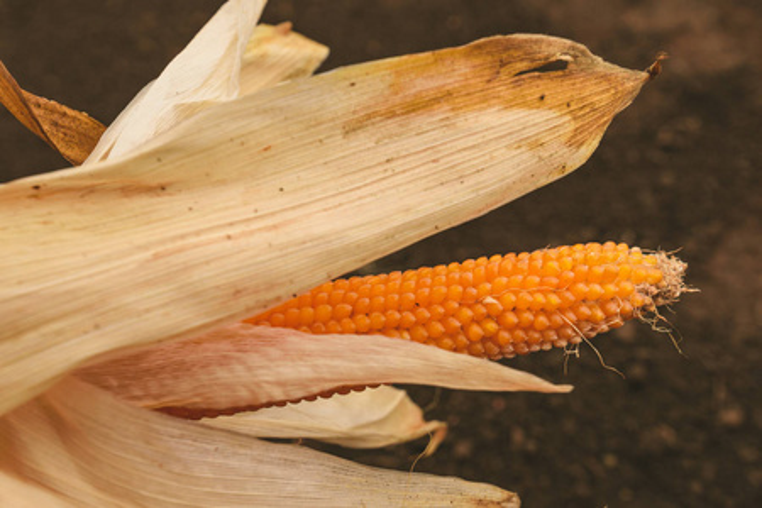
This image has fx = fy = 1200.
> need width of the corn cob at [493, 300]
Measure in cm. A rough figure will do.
3 centimeters
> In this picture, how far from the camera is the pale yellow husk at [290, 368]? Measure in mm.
365 millimeters
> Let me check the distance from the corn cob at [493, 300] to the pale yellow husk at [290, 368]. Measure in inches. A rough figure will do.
3 inches
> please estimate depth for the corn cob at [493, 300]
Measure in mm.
381 millimeters
